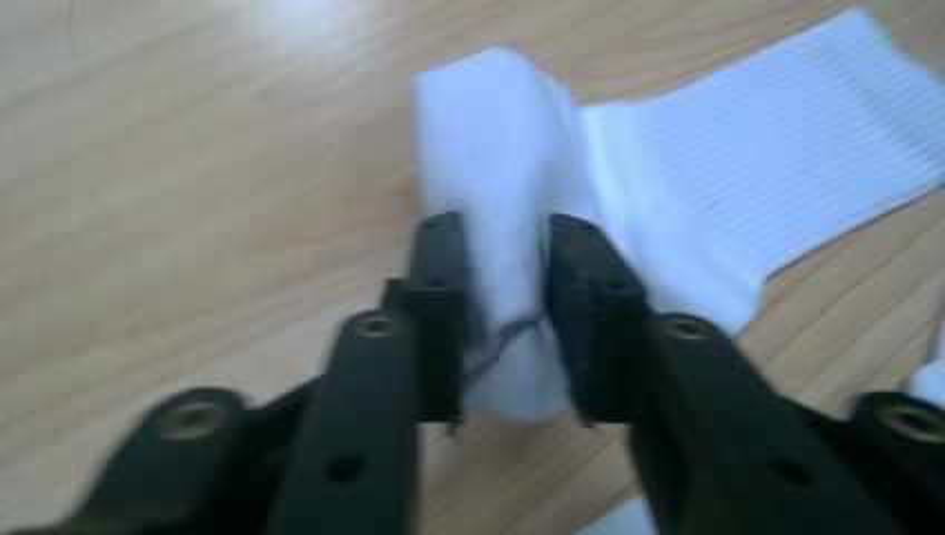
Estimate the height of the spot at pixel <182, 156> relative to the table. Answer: 0.0in.
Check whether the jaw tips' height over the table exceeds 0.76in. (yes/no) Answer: Yes.
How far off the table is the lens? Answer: 5.4in.
